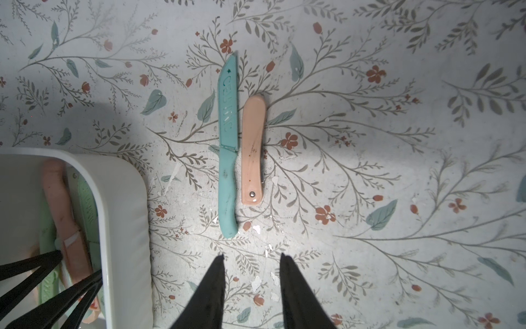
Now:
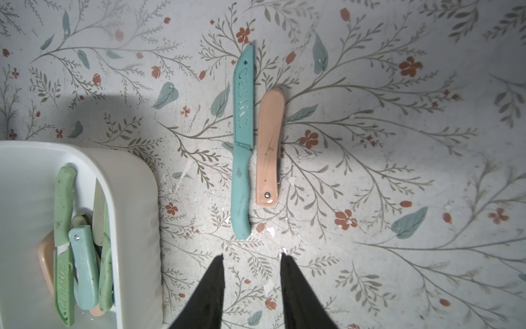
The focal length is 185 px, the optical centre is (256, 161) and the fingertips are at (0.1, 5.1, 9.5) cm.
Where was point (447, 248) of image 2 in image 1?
[415, 237]
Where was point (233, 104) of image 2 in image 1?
[218, 109]
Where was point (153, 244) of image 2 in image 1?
[142, 246]
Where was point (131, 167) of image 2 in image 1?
[120, 171]
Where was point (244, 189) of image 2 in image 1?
[230, 189]
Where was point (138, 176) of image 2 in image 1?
[127, 180]
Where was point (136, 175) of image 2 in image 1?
[125, 179]
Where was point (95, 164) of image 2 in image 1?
[85, 169]
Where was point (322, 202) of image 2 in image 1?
[303, 199]
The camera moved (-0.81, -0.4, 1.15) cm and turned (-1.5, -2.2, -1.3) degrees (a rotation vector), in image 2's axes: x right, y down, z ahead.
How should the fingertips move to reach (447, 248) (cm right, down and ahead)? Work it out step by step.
Match in image 1: (415, 237)
Lens distortion: small
With the camera's turn undone = (415, 237) rotated by (1.5, 2.2, 1.3) degrees = (424, 238)
Parallax in x = 424 − 447 = -23 px
Pixels from centre = 424 − 256 = 168 px
Depth = (focal length × move right − pixels from centre × move ahead) / parallax = (185 × (-0.81) − 168 × 1.15) / (-23) = (-149.85 − 193.2) / (-23) = -343.05 / (-23) = 14.9 cm
Right of the camera ≈ 15.5 cm
Down from the camera ≈ 6.5 cm
From the fingertips = (right, down, depth) − fingertips = (15.5, 6.5, 14.9) − (0.1, 5.1, 9.5) = (15.4, 1.4, 5.4) cm
Between the fingers? no
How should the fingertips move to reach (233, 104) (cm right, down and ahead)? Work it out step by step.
Match in image 1: (218, 109)
Lens distortion: small
With the camera's turn undone = (218, 109) rotated by (1.5, 2.2, 1.3) degrees = (226, 103)
Parallax in x = 226 − 233 = -7 px, too small to triangulate
Estimated depth ≈ 17.3 cm
Right of the camera ≈ -2.1 cm
Down from the camera ≈ -5.0 cm
From the fingertips = (right, down, depth) − fingertips = (-2.1, -5.0, 17.3) − (0.1, 5.1, 9.5) = (-2.2, -10.1, 7.8) cm
Between the fingers? no
